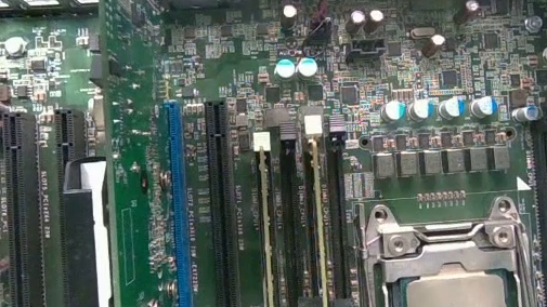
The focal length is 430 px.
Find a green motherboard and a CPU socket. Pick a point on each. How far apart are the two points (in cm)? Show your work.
Green motherboard: at (226, 50), depth ≈ 18.7 cm
CPU socket: at (453, 289), depth ≈ 18.2 cm
Offset in the image plane ≈ 14.2 cm
Depth offset = 18.7 - 18.2 = 0.5 cm
Straight-line distance = √(offset in the image plane² + depth offset²) = √(14.2² + 0.5²) = 14.2 cm
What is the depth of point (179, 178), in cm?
17.4
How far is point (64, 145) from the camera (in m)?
0.17
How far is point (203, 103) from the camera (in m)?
0.18
